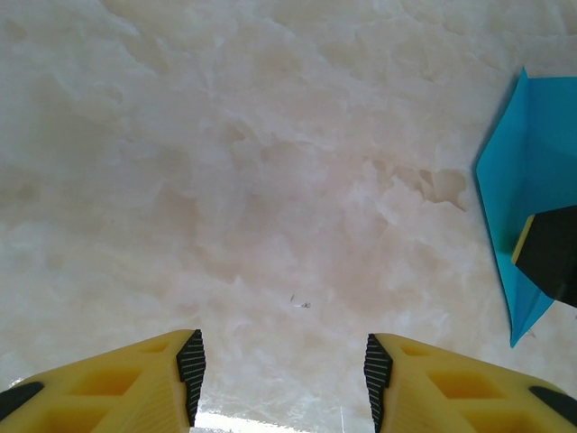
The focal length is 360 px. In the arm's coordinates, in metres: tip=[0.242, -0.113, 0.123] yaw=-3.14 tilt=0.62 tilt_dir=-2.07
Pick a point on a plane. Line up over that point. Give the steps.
Plane: at (532, 172)
Spot straight below the gripper: (220, 294)
Error right in the image ≈ 0.230 m
Error up in the image ≈ 0.085 m
Image right, in the arm's axes = (cos(yaw), sin(yaw)) = (cos(-3.14), sin(-3.14)) = (-1.000, -0.002)
Image up, in the arm's axes = (-sin(yaw), cos(yaw)) = (0.002, -1.000)
Move = error right × image right + error up × image up = 0.230 × (-1.000, -0.002) + 0.085 × (0.002, -1.000) = (-0.230, -0.085) m
New position = tip + move = (0.242, -0.113) + (-0.230, -0.085) = (0.012, -0.198) m
Length of the move = √((-0.230)² + (-0.085)²) = 0.245 m
Lined up to begin with (within 0.02 m)? 0.245 ≥ 0.02, so no
